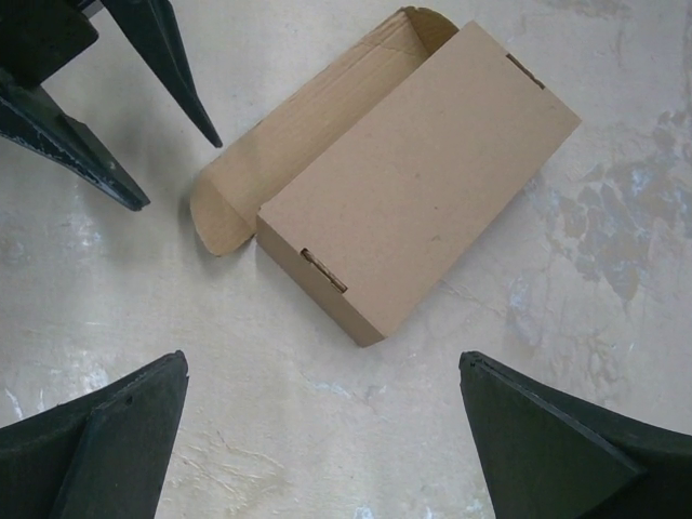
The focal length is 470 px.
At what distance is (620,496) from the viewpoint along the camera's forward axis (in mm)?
69

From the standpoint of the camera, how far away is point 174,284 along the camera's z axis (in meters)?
0.270

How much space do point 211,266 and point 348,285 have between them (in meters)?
0.092

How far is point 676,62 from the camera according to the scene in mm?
377

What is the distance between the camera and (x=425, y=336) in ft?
0.944

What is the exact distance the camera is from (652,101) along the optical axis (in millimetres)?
363

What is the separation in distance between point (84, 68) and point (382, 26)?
0.642ft

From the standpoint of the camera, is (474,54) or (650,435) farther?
(474,54)

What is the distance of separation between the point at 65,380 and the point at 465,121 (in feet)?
0.867

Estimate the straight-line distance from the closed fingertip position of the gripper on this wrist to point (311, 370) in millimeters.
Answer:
130

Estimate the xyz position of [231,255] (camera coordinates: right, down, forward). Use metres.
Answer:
(-0.069, -0.002, 0.280)

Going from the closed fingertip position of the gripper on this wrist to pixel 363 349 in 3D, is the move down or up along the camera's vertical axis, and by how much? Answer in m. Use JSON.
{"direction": "down", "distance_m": 0.025}

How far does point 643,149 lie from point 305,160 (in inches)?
9.86

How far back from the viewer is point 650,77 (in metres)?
0.369

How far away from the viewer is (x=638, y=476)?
0.065 meters

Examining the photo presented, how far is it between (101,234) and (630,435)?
27.5 centimetres

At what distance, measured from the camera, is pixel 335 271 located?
23.5 centimetres

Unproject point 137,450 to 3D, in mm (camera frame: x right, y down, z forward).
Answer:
(-48, 44, 106)

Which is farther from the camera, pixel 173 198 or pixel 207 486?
pixel 173 198

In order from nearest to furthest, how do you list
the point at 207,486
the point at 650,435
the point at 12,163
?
the point at 650,435 → the point at 207,486 → the point at 12,163

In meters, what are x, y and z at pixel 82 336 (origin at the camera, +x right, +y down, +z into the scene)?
(-0.147, 0.043, 0.255)

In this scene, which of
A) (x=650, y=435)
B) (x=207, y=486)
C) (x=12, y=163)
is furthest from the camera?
(x=12, y=163)

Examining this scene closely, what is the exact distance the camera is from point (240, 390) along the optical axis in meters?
0.262

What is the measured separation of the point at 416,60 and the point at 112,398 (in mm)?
301

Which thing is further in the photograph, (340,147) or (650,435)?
(340,147)

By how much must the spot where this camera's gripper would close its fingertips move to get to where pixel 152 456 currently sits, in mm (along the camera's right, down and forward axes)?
(-42, 21, -32)

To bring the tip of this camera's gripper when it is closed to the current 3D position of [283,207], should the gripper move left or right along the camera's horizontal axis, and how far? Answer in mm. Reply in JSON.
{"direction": "left", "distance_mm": 25}
